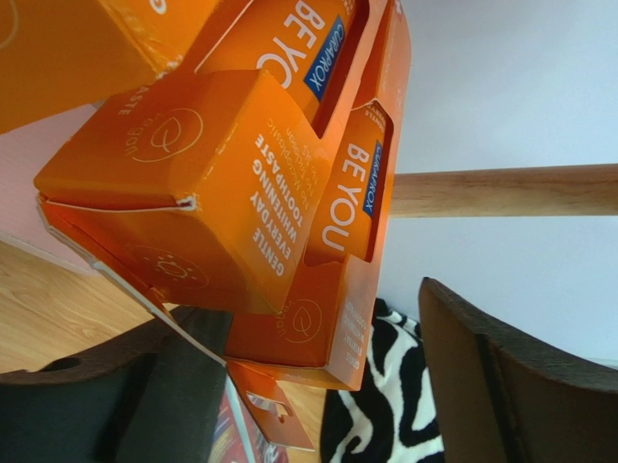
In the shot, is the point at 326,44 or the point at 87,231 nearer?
the point at 87,231

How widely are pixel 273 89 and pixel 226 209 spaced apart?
1.12 inches

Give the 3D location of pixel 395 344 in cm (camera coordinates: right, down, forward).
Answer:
(15.8, 20.7, 75.0)

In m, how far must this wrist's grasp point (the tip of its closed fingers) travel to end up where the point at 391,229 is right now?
0.460

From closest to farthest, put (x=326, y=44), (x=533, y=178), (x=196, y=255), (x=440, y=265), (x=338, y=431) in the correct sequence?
1. (x=196, y=255)
2. (x=326, y=44)
3. (x=533, y=178)
4. (x=440, y=265)
5. (x=338, y=431)

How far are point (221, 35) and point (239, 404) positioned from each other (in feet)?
1.249

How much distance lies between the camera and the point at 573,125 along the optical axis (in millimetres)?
366

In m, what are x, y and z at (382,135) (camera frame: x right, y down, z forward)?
(0.029, -0.037, 0.161)

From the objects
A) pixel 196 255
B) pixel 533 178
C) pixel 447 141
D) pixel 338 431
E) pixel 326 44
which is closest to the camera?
pixel 196 255

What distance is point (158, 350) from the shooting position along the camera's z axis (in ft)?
0.274

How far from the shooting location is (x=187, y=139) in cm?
6.9

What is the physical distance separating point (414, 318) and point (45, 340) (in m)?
0.696

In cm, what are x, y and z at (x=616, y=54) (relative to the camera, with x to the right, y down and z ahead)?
(23.6, -13.6, 30.7)

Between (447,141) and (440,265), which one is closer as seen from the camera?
(447,141)

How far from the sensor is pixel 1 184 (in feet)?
0.738

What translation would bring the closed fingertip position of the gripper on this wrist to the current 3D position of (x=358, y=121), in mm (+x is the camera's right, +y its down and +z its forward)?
(11, -61, 4)

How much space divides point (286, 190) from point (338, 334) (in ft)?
0.159

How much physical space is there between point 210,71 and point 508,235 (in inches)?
21.12

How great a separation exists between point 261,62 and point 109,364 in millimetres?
68

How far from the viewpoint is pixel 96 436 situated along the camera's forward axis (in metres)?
0.059

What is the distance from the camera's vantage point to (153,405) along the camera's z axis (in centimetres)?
7.7

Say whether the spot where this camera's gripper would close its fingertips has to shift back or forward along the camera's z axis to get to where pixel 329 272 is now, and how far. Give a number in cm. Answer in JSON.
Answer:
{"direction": "back", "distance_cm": 2.7}

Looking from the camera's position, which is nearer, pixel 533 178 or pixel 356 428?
pixel 533 178

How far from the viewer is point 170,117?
73 mm

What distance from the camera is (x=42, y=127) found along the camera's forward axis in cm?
24.5

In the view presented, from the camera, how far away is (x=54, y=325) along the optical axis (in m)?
0.279

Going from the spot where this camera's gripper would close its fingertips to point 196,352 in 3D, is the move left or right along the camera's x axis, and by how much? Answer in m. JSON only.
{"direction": "left", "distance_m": 0.034}
